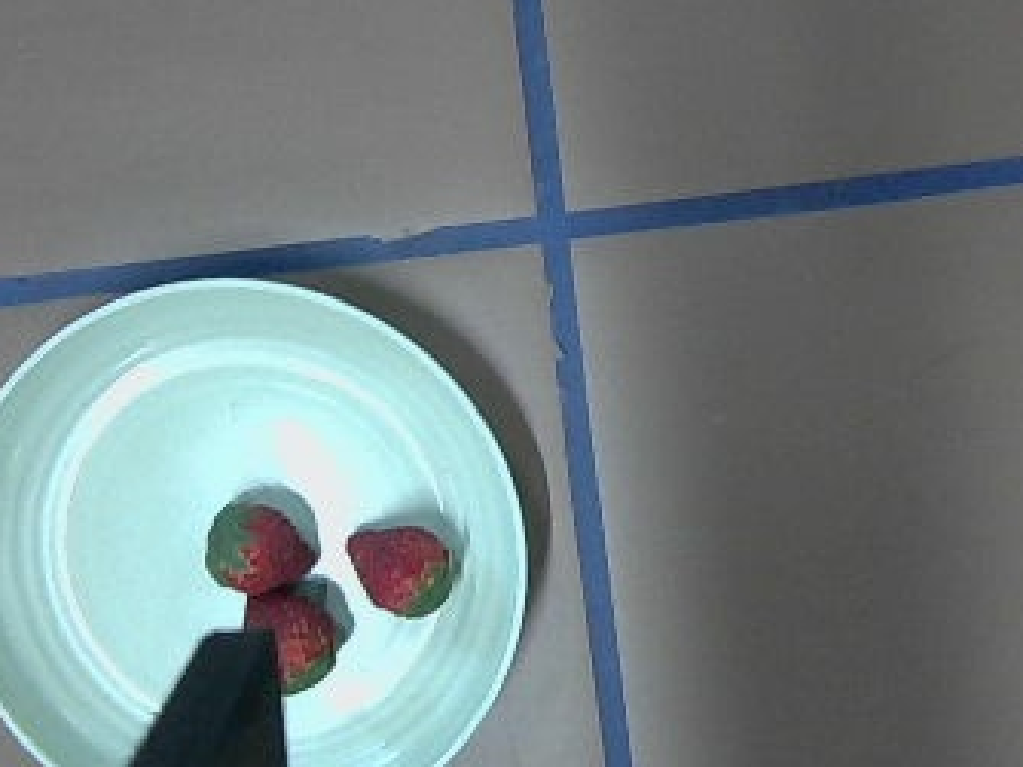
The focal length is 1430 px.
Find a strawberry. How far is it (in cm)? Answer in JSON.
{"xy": [407, 572], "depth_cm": 47.5}
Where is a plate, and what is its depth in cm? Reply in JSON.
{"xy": [196, 392], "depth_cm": 49.5}
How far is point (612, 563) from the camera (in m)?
0.51
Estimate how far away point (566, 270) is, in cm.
49.5
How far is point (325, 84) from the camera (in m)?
0.49
